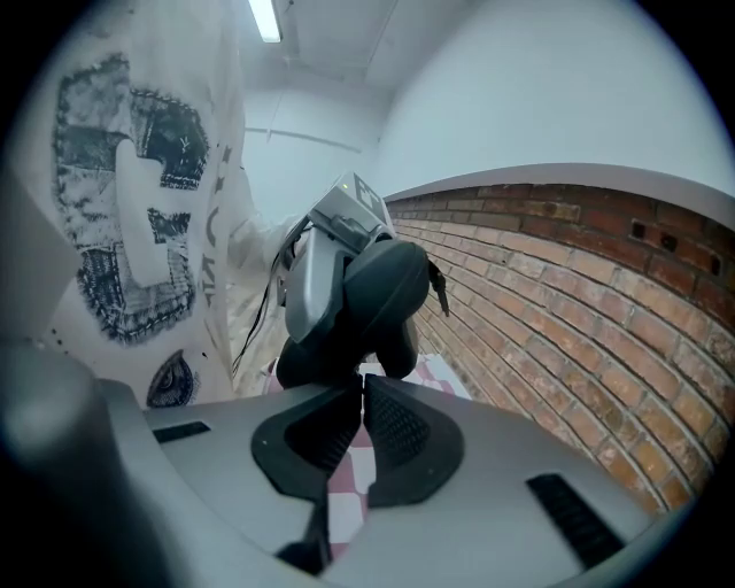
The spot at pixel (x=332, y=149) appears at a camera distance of 195.5 centimeters.
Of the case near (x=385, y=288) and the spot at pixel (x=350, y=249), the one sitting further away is the spot at pixel (x=350, y=249).
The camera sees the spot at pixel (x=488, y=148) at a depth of 38.5 centimeters.
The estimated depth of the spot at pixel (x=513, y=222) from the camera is 44.2 centimeters.
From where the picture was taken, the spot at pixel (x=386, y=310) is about 9.0 centimeters away.
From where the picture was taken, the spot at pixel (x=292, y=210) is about 218.0 centimeters away.
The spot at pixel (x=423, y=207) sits 103.0 centimeters from the camera.
